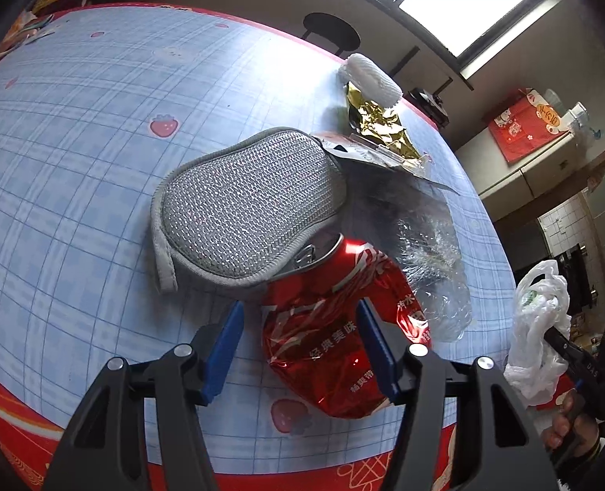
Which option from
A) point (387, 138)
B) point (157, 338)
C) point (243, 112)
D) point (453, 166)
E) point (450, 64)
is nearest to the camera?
point (157, 338)

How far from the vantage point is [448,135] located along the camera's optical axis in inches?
57.82

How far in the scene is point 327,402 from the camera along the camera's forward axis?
0.112 m

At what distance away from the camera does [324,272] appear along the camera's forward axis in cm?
11.2

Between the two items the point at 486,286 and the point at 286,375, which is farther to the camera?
the point at 486,286

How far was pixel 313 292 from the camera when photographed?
0.112 metres

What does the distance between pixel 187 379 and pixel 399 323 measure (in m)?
0.120

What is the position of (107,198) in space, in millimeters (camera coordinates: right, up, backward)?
(-127, 30, -118)

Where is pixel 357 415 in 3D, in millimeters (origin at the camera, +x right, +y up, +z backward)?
(30, -92, -105)

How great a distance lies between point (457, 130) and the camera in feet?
4.629

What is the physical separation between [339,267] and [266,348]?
0.058 meters

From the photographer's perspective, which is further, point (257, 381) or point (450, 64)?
point (450, 64)

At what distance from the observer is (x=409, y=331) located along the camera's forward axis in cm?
12.9

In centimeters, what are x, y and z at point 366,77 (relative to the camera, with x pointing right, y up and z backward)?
(10.9, 28.3, -32.7)

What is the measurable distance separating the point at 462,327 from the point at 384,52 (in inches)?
55.67

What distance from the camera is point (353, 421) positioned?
0.448ft

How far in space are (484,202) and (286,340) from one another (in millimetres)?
1728

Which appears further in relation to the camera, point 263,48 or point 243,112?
point 263,48

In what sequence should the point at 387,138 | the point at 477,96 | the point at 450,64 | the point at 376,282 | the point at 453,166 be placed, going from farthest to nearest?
1. the point at 477,96
2. the point at 450,64
3. the point at 453,166
4. the point at 387,138
5. the point at 376,282

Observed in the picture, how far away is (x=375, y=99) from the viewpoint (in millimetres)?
350

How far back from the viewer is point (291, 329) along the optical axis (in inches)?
4.69

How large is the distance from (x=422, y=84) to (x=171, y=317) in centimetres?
166.1

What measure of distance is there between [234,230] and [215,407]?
0.102m
